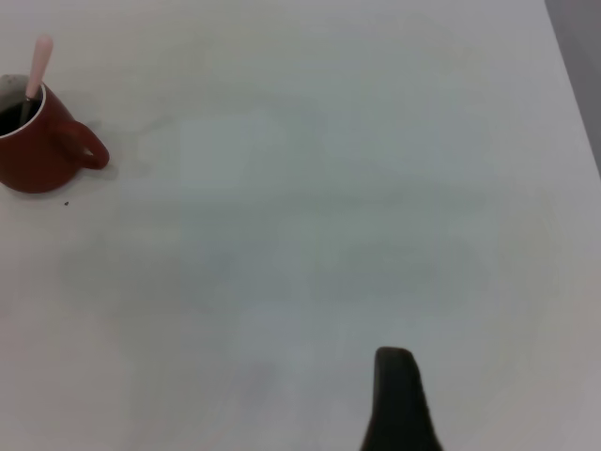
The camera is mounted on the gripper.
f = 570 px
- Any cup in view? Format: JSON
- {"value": true}
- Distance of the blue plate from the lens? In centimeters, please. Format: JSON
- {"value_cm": null}
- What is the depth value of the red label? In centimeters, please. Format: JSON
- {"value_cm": null}
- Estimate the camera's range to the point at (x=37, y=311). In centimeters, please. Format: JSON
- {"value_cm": 51.2}
